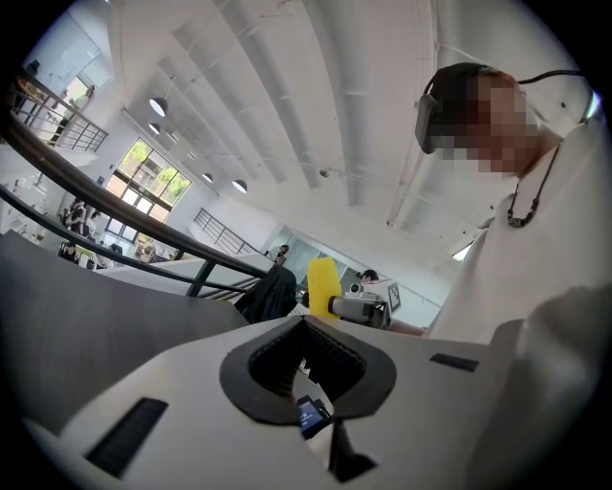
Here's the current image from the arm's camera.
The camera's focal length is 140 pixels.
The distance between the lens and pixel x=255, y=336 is 7.3 centimetres.
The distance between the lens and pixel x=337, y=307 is 20.7 centimetres.
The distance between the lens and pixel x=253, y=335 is 7.4 centimetres.
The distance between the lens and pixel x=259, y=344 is 6.6 centimetres.
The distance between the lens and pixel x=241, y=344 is 6.5 centimetres.
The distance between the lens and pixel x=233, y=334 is 7.2 centimetres.
